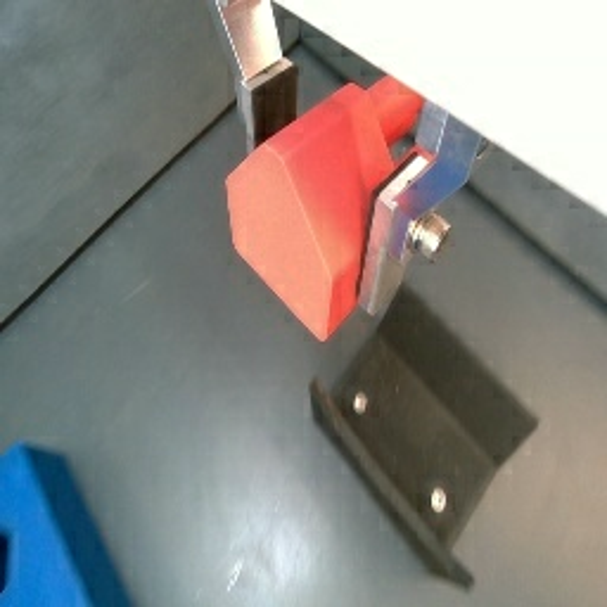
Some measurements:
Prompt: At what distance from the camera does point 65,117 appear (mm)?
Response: 341

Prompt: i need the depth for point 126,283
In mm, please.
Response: 356

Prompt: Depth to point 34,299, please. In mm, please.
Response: 358

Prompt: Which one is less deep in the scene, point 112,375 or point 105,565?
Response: point 105,565

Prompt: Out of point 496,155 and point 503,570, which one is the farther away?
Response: point 496,155

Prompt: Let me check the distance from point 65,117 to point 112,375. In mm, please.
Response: 186

